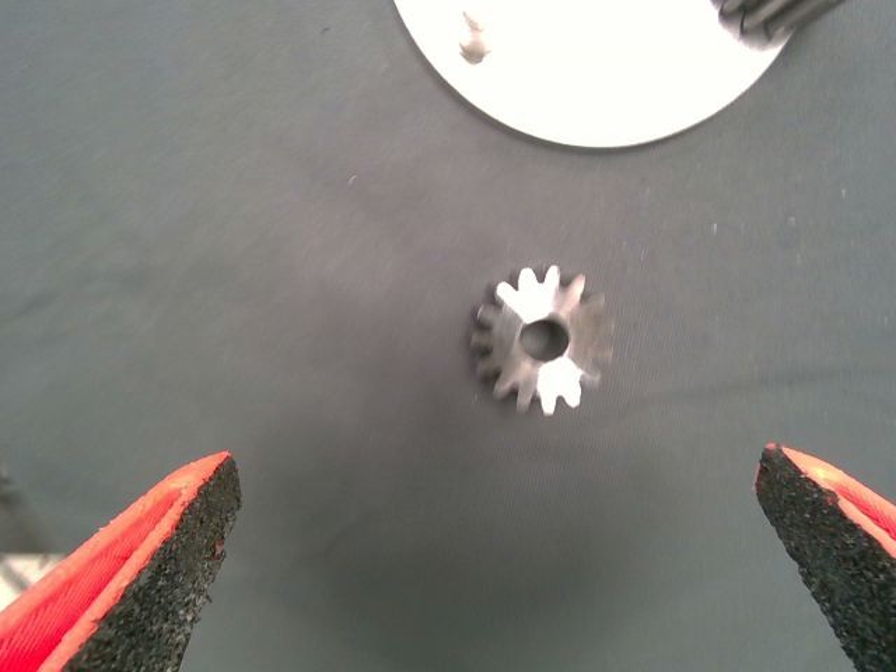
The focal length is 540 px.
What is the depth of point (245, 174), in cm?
17.6
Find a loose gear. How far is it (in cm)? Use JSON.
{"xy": [542, 342], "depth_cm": 16.4}
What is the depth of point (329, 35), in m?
0.165
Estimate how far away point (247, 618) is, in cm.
19.8
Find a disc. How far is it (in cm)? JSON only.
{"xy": [588, 72], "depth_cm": 16.6}
